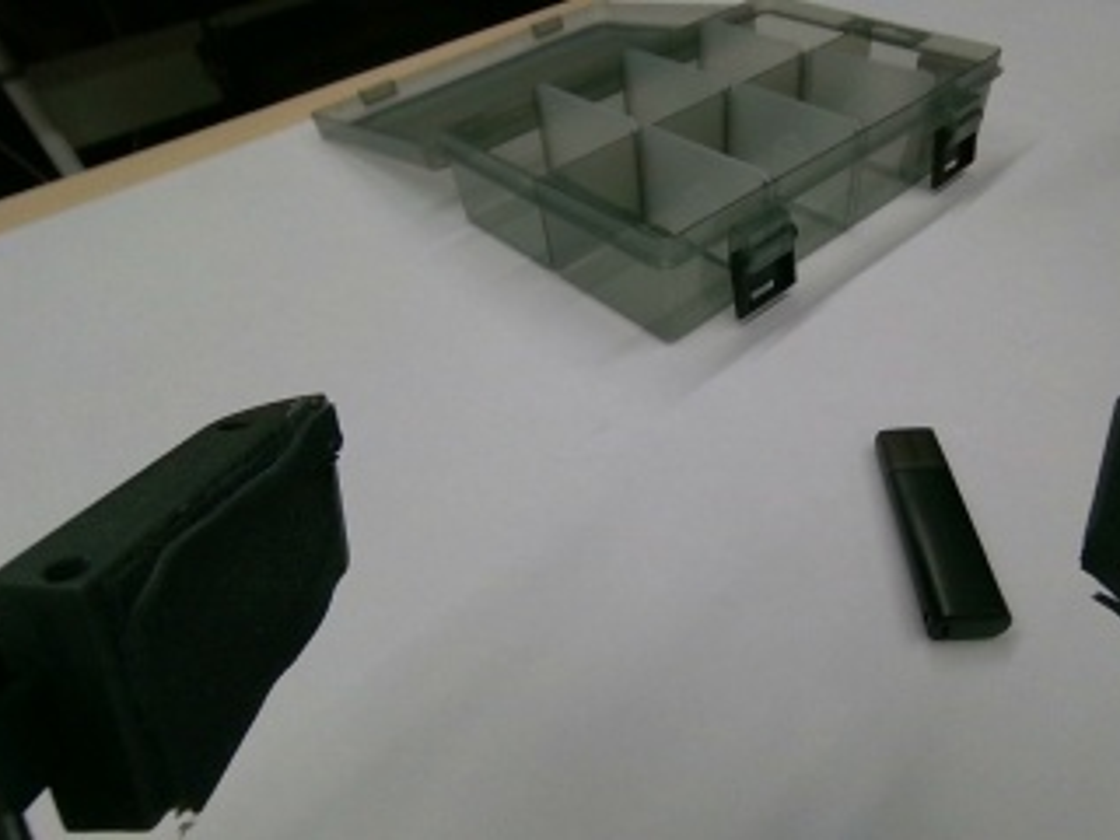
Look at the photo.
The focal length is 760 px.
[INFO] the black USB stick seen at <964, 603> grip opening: 0.6 in.
